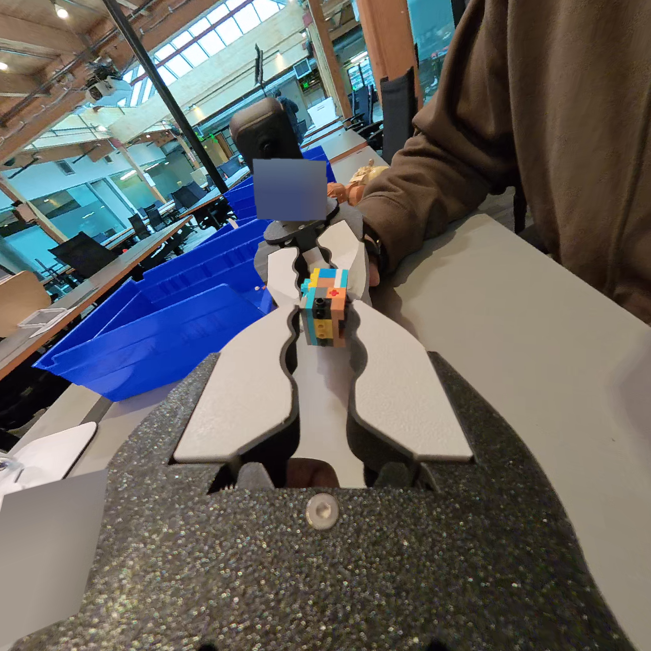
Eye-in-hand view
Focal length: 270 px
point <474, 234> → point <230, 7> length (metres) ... 7.23
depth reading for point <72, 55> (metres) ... 4.12
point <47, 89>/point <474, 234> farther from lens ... point <47, 89>
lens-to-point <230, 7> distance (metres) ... 4.76
